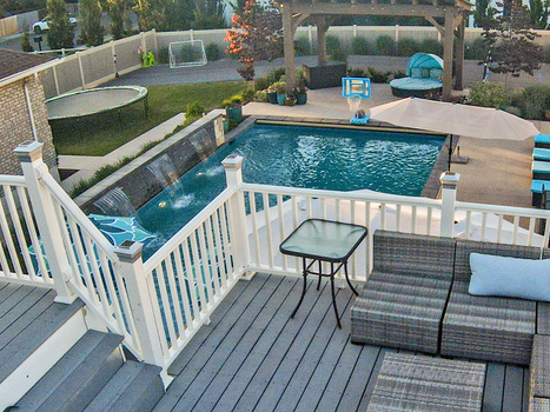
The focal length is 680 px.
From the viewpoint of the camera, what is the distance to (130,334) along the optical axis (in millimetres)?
4952

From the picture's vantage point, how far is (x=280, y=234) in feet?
19.7

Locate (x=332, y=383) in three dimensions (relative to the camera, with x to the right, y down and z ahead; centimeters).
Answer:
(41, 127, 478)

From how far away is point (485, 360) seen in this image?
4869 millimetres

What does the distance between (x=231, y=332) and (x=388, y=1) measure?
13879mm

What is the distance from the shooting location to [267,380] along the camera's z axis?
487 centimetres

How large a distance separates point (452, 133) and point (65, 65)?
13.2 meters

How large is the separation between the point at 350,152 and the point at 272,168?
72.6 inches

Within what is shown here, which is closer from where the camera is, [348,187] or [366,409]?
[366,409]

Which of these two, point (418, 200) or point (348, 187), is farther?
point (348, 187)

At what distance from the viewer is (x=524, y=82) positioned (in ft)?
64.6

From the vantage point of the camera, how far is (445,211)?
551 centimetres

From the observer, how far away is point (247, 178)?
543 inches

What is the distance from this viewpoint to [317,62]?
2348cm

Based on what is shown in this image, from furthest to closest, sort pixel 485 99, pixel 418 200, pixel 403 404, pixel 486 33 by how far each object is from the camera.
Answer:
pixel 486 33 → pixel 485 99 → pixel 418 200 → pixel 403 404

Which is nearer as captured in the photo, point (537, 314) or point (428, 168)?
point (537, 314)

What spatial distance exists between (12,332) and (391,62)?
19353 mm

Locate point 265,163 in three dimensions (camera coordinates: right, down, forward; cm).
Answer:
(-15, -88, 1451)

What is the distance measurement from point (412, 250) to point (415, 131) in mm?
10383

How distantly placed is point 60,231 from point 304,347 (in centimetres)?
194

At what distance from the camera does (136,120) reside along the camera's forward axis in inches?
693

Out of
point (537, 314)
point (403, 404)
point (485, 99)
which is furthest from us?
point (485, 99)

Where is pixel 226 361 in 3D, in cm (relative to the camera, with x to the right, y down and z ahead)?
(-36, 117, 512)
